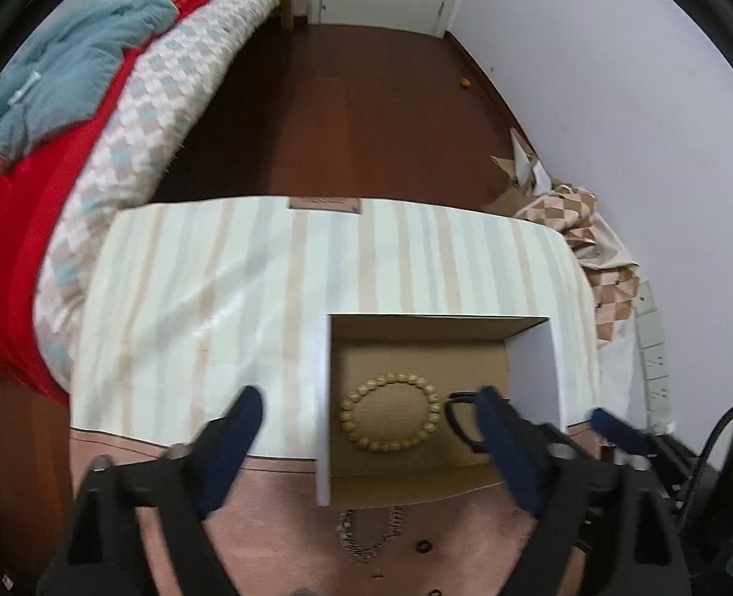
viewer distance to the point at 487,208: 778 millimetres
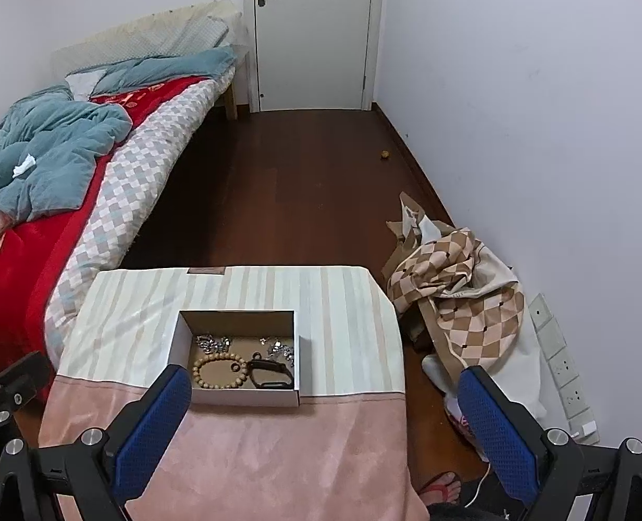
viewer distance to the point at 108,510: 39 millimetres
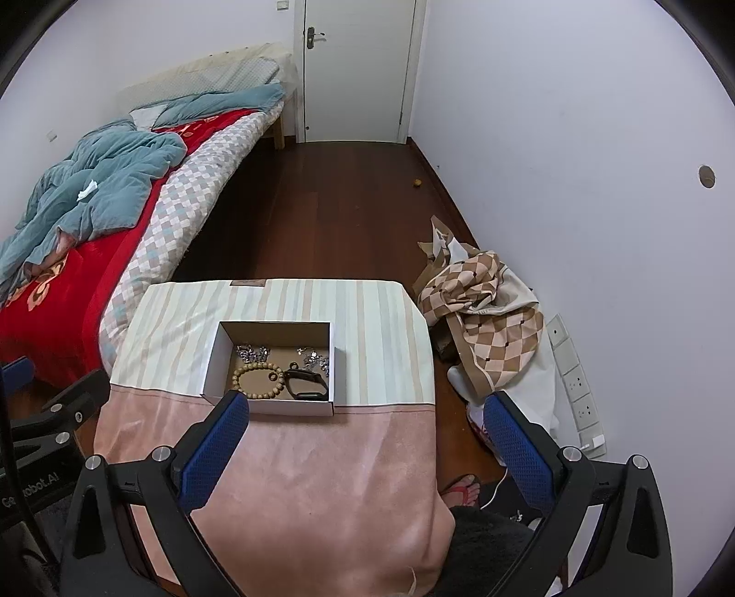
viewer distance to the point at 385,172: 1707 millimetres
